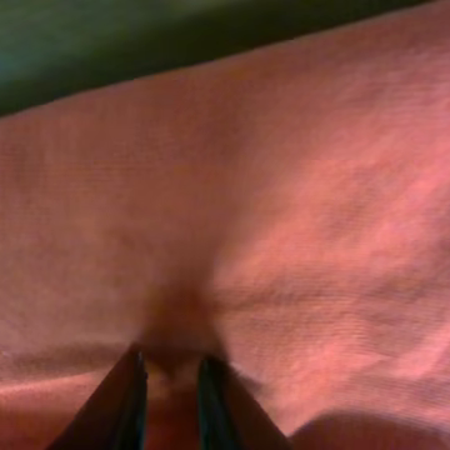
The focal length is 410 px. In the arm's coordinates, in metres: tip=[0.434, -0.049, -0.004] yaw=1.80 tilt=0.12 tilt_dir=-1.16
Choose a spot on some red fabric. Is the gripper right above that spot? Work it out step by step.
Red fabric: at (289, 205)
Where the gripper would land: (169, 369)
Error right in the picture ~ 0.022 m
Error up in the picture ~ 0.043 m
Picture right, in the arm's axes = (cos(yaw), sin(yaw)) = (cos(1.80), sin(1.80)) = (-0.227, 0.974)
Picture up, in the arm's axes = (-sin(yaw), cos(yaw)) = (-0.974, -0.227)
Move = error right * picture right + error up * picture up = 0.022 * (-0.227, 0.974) + 0.043 * (-0.974, -0.227) = (-0.047, 0.012) m
Goal = tip + move = (0.434, -0.049) + (-0.047, 0.012) = (0.387, -0.037) m
Distance to move = sqrt((-0.047)**2 + 0.012**2) = 0.049 m
Lined up (within 0.02 m)? 0.049 >= 0.02, so no
